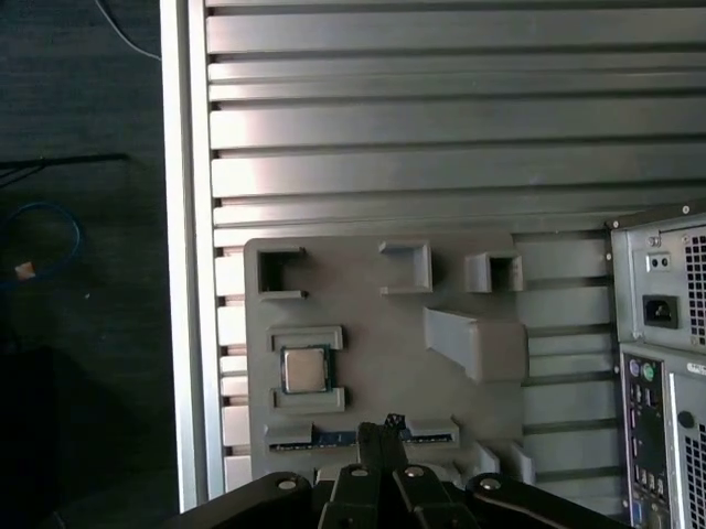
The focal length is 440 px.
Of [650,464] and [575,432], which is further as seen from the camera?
[575,432]

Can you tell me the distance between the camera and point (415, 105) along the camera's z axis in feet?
1.19

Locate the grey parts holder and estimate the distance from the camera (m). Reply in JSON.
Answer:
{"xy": [375, 330], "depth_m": 0.349}

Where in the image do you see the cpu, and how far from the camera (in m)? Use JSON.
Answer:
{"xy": [306, 370], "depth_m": 0.332}

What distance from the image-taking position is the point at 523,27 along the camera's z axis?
1.211 ft

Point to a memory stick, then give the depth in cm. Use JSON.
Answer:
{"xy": [331, 438], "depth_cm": 33.5}

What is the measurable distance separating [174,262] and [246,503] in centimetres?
28.4

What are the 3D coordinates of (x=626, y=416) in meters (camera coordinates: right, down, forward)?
(0.222, 0.118, 0.349)

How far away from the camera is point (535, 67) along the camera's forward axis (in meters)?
0.37

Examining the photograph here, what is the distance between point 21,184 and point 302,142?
121.1cm

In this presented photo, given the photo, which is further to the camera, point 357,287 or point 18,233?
point 18,233

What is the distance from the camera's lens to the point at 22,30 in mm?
1209

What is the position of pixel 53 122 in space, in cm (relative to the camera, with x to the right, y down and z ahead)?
(-83.1, -41.2, 120.4)

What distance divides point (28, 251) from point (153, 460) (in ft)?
2.18

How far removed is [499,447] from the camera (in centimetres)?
34.7

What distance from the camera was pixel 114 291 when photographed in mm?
1182

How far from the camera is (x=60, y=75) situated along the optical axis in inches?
47.60

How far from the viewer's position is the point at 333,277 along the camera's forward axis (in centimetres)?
34.9

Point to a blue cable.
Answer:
(44, 237)

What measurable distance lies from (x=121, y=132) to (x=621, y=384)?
130.0 centimetres

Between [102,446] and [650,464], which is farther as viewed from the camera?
[102,446]
